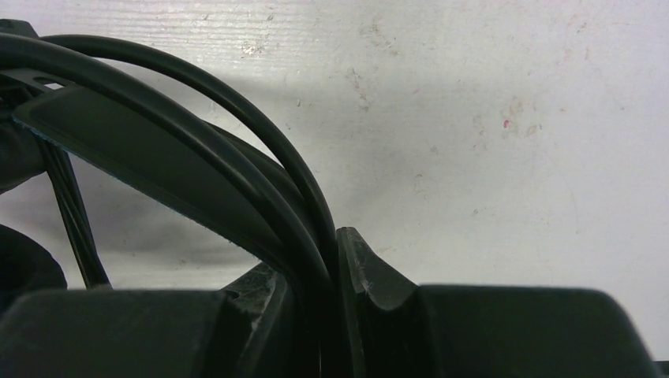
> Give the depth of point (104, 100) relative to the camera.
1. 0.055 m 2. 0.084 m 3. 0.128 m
2.
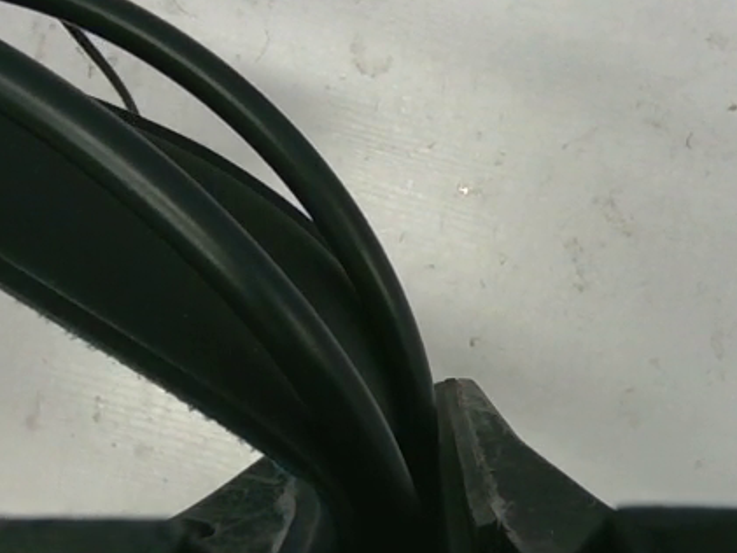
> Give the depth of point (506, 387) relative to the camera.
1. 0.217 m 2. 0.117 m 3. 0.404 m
3.
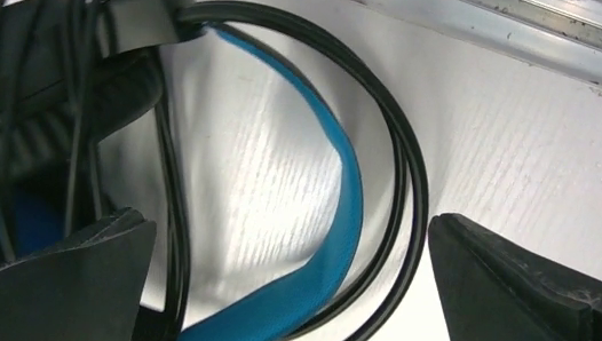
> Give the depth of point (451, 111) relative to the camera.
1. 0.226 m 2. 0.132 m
1.
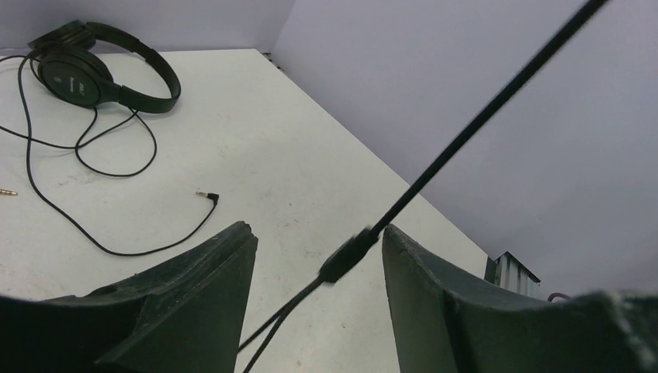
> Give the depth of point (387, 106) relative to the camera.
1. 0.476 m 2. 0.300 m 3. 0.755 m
3.
